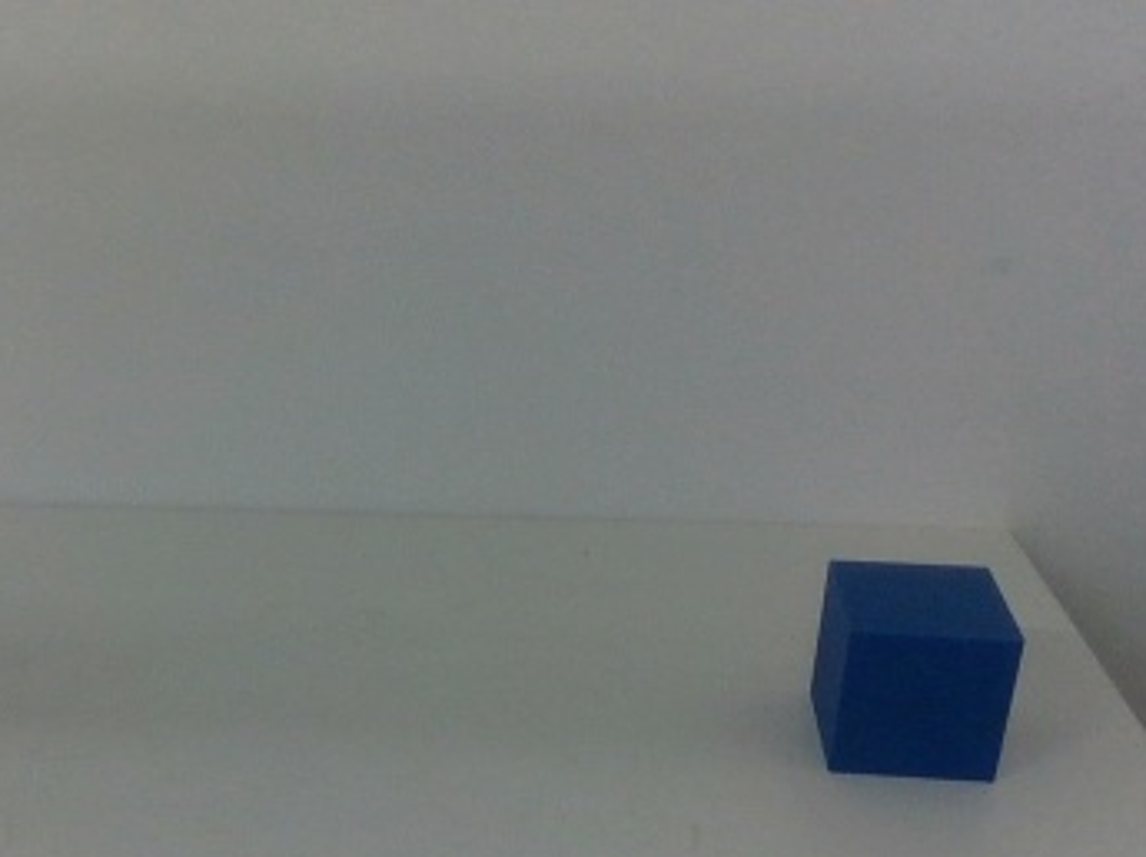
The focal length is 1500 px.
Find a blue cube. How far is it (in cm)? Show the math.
Position in the image: (918, 669)
Edge pixels: (911, 775), (924, 566)
Span in the image = sqrt((924 - 911)**2 + (775 - 566)**2) = 209 px
Real span ~ 6.7 cm
Depth = focal length * real span / span in the image = 1500 * 6.7 / 209 = 48.1 cm
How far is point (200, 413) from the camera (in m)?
0.647
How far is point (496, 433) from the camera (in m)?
0.644
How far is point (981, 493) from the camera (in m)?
0.642
